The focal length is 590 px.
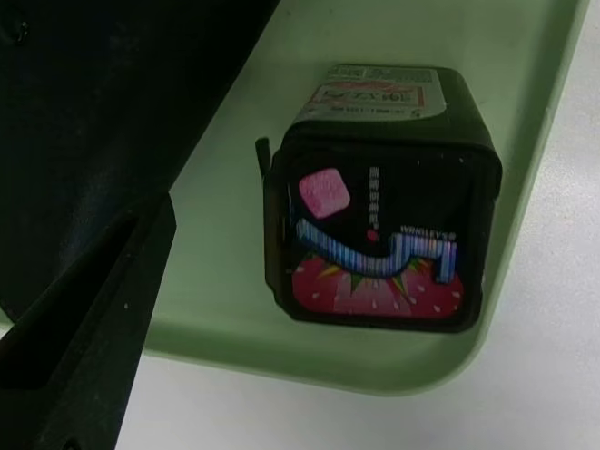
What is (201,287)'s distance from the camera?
22.0cm

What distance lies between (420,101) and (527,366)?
134mm

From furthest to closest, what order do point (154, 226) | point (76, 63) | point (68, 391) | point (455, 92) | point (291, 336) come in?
point (291, 336), point (76, 63), point (455, 92), point (154, 226), point (68, 391)

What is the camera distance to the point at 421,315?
116mm

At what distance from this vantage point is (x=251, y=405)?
0.795 feet

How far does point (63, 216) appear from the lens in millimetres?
171

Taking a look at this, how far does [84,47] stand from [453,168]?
0.099 meters

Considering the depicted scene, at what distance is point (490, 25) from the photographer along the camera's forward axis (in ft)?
0.552

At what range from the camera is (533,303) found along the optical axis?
205mm

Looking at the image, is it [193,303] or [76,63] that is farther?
[193,303]

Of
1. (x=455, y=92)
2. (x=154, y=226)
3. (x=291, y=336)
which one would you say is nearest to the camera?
(x=154, y=226)

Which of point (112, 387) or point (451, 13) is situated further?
point (451, 13)

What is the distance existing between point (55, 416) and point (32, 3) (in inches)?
4.65

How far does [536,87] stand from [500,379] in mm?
112

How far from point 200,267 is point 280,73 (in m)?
0.077

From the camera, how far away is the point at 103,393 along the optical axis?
3.36 inches

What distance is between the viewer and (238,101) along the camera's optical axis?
189 mm

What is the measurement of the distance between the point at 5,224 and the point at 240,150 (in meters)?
0.072

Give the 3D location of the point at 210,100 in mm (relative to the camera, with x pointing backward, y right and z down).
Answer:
(-166, -24, -34)

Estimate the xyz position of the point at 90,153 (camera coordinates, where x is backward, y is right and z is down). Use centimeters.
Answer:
(-16.1, -5.5, -1.9)

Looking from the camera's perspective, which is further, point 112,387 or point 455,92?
point 455,92

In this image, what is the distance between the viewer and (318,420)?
24.1 centimetres

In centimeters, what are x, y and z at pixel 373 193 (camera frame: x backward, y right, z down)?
(-10.7, 1.4, -0.6)
